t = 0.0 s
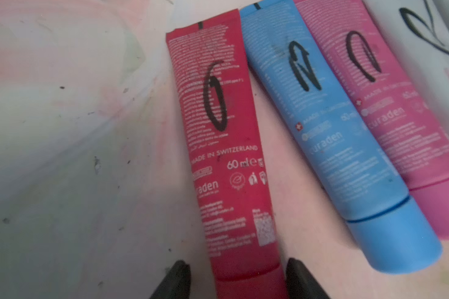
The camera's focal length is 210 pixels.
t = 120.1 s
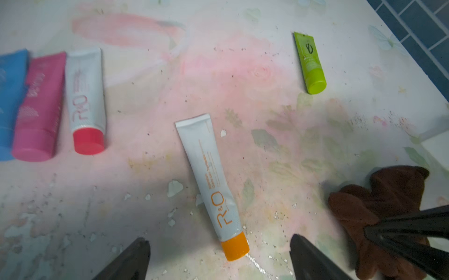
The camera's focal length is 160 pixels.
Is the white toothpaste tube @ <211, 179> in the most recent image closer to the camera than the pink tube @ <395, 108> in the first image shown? no
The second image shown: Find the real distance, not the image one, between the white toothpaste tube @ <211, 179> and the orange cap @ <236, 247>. 3.0 inches
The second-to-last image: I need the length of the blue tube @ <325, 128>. 5.8 inches
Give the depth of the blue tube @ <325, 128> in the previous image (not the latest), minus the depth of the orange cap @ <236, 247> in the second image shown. -2.9 inches
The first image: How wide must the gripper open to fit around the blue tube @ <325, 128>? 1.2 inches
